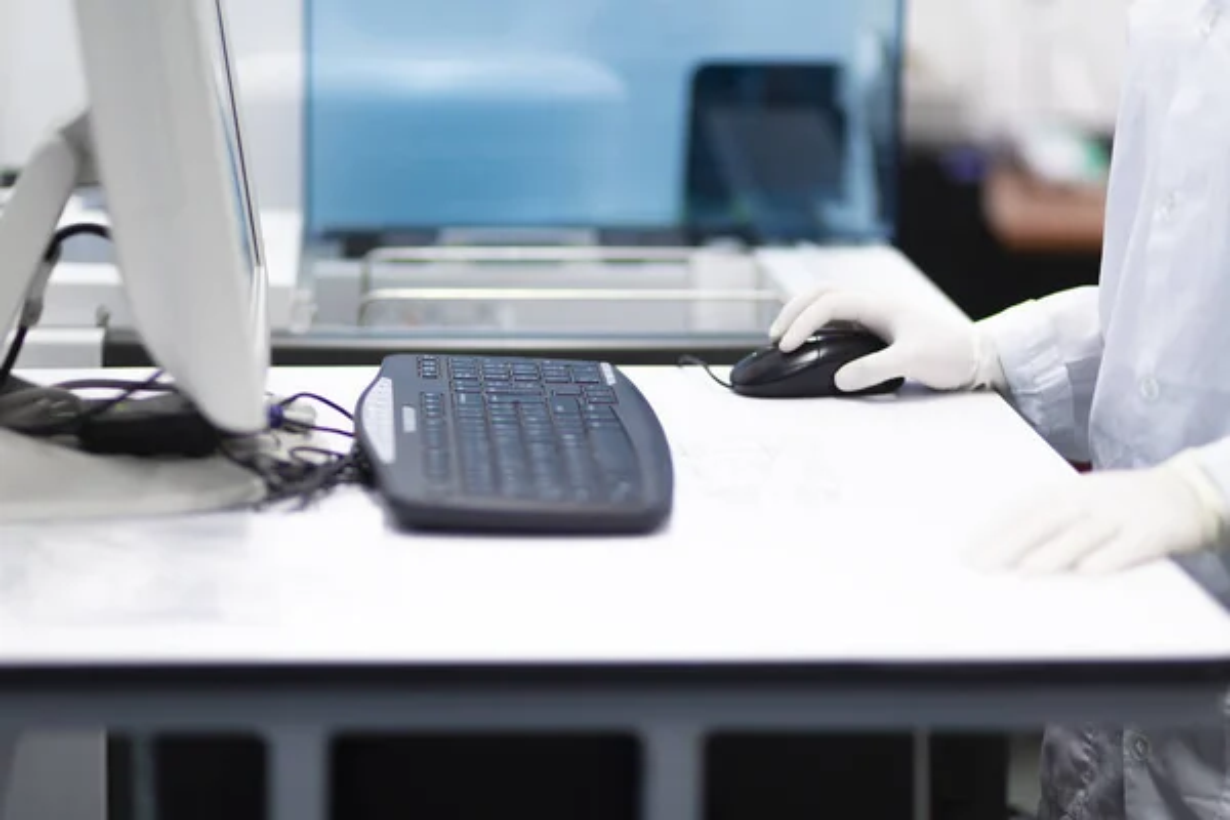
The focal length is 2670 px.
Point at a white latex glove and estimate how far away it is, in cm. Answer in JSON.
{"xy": [1108, 521], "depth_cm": 166.5}
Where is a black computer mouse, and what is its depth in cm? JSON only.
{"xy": [808, 365], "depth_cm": 202.2}
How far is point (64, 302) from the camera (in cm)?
245.2
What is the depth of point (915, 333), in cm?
203.4
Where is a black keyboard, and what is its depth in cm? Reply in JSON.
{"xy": [513, 445], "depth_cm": 178.0}
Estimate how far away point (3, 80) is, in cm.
278.1
